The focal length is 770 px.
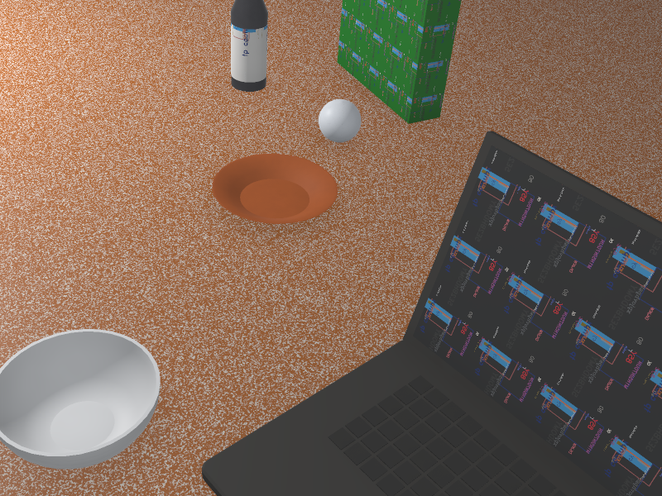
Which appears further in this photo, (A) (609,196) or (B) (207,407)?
(B) (207,407)

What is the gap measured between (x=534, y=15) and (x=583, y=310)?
100.9 cm

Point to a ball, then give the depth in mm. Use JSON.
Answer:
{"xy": [339, 121], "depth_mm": 990}

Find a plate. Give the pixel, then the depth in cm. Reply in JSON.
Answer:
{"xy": [275, 188], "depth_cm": 92.4}

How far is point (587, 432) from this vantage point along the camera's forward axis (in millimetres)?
607

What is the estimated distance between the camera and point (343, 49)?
3.920ft

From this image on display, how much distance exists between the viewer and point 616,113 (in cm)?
115.9

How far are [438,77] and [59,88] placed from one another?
534mm

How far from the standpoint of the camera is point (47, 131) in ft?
3.26

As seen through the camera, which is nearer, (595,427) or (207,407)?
(595,427)

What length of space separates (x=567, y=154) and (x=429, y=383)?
0.50 metres

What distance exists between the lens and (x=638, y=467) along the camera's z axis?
58.1 centimetres

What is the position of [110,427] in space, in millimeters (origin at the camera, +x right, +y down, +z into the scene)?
(-181, 148, 632)

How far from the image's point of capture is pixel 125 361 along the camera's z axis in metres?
0.66

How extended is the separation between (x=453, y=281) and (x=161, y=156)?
45.6 centimetres

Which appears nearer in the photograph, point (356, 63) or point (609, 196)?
point (609, 196)

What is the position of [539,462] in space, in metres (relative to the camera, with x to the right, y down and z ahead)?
(0.170, 0.175, 0.628)

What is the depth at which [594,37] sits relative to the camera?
4.566 ft

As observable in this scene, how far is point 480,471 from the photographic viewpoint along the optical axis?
2.022 feet

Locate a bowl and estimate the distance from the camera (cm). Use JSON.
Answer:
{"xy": [77, 398], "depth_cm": 65.3}
